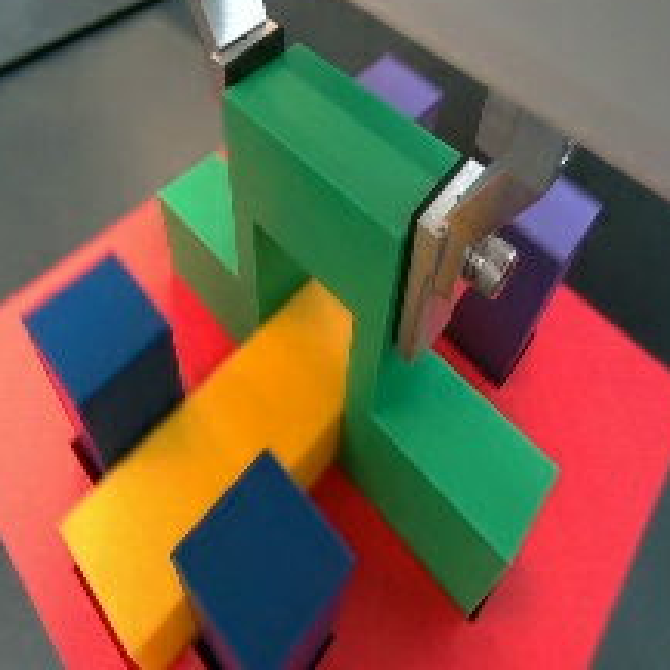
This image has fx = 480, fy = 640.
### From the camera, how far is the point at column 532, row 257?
0.170 metres

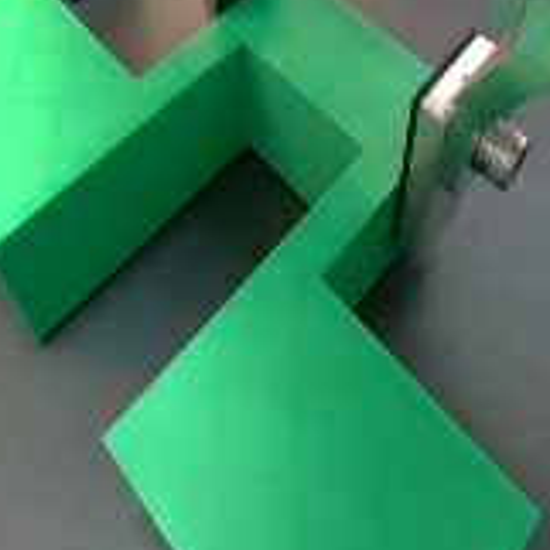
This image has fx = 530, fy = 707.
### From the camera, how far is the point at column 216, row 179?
0.160 metres

